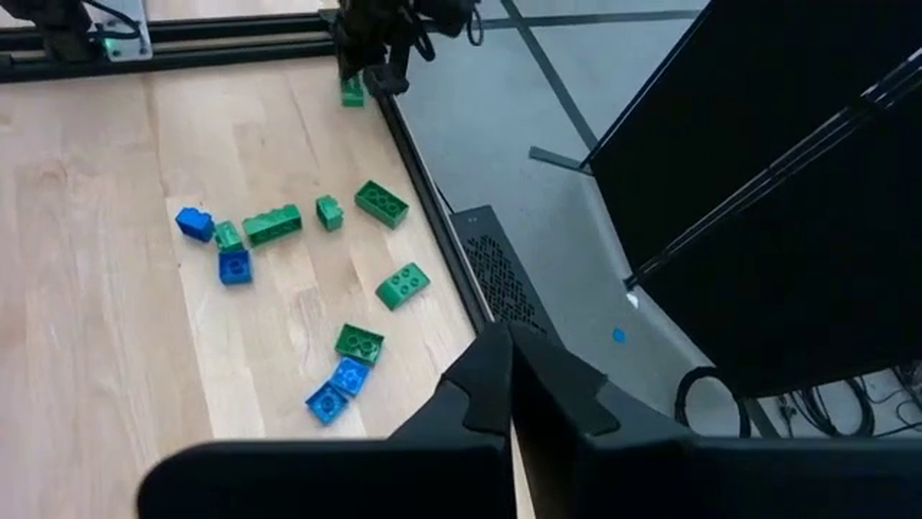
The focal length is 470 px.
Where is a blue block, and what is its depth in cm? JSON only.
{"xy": [193, 221], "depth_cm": 52.2}
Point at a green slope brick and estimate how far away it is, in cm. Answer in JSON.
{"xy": [274, 224], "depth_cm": 54.7}
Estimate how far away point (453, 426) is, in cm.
6.1
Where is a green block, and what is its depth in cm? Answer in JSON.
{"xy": [376, 201], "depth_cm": 60.8}
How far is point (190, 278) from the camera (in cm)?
52.4
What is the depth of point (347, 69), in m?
0.625
